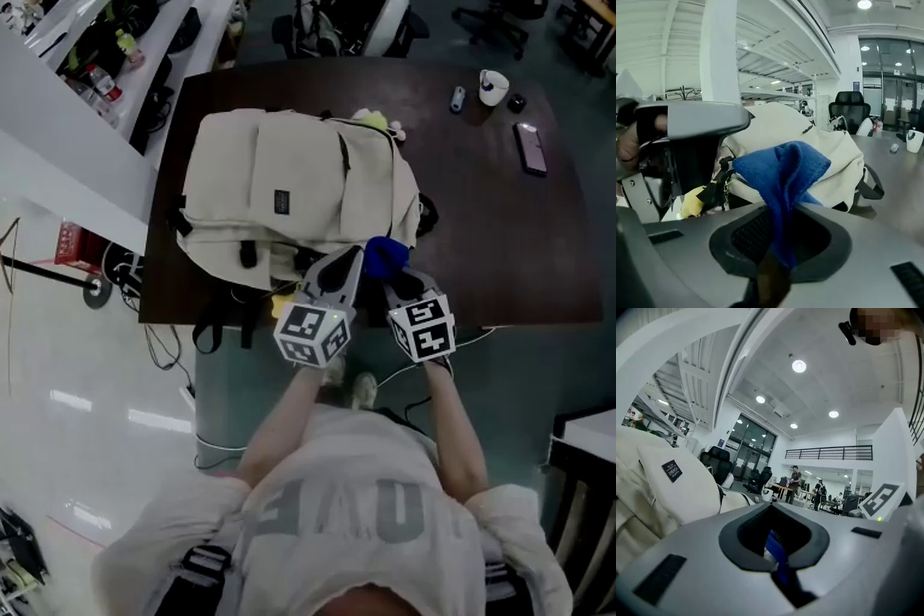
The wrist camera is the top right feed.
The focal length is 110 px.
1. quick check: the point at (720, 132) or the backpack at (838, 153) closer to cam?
the point at (720, 132)
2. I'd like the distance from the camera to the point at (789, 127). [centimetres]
roughly 27.9 cm
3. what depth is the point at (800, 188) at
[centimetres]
roughly 8.9 cm
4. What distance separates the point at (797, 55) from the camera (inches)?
roughly 96.9 in
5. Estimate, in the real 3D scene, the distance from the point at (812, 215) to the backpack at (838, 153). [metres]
roughly 0.151 m
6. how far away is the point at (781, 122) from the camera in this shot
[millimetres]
roughly 284 mm
